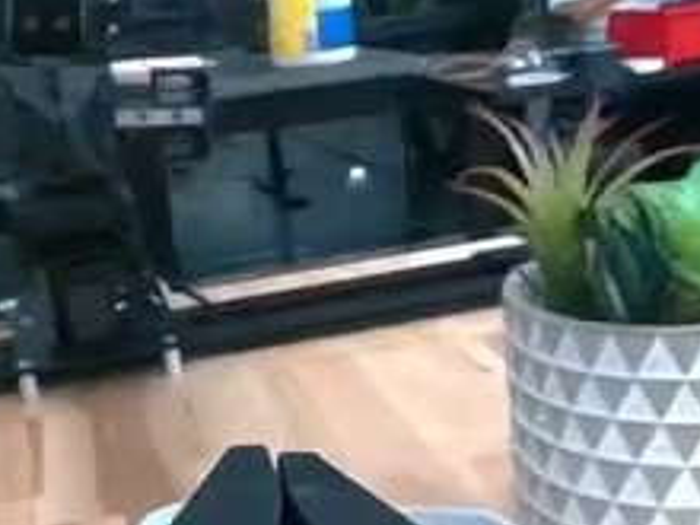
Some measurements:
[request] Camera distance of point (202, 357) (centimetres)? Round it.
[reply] Estimated at 78 centimetres.
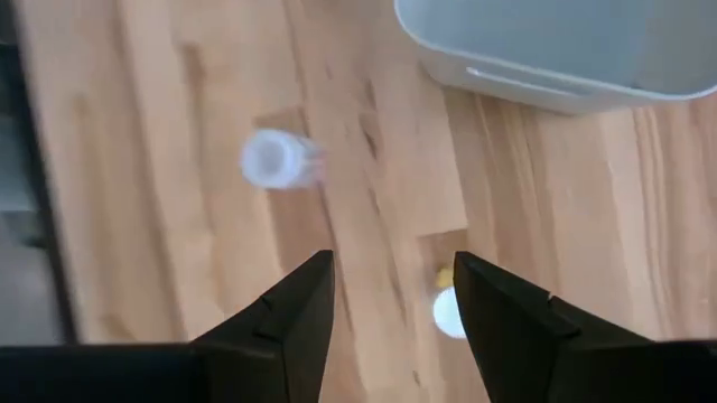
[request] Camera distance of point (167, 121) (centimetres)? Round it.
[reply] Estimated at 27 centimetres.
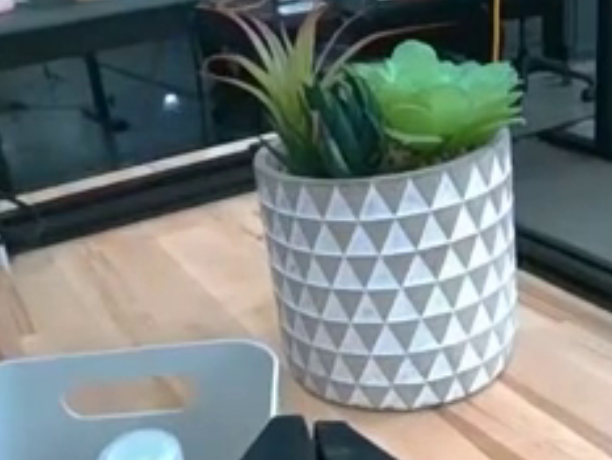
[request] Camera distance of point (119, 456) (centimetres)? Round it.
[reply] Estimated at 31 centimetres.
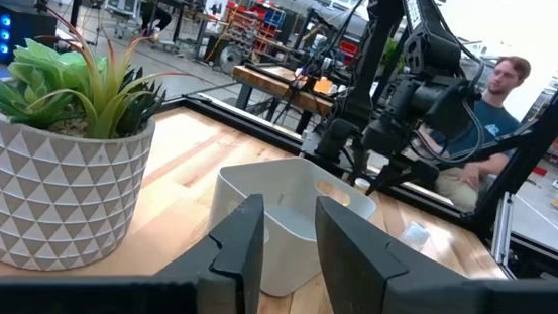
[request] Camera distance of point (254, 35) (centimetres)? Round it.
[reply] Estimated at 383 centimetres.
